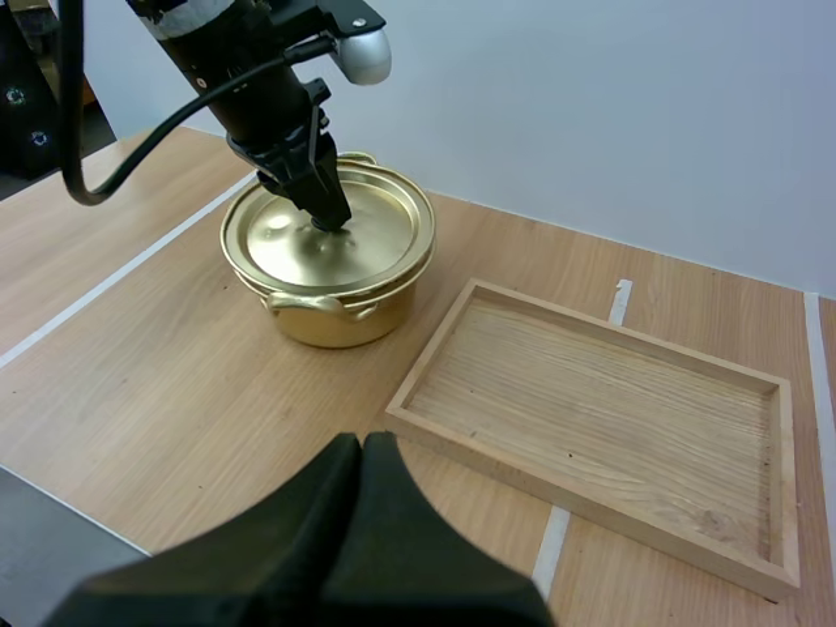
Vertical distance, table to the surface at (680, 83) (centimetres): 16.5
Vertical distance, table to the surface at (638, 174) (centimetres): 7.8
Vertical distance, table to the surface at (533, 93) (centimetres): 13.4
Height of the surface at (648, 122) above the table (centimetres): 12.8
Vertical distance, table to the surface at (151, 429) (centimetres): 0.0
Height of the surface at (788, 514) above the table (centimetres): 2.2
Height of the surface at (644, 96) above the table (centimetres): 15.0
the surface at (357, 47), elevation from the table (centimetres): 23.0
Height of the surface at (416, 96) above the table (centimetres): 10.9
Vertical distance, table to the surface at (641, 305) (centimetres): 0.0
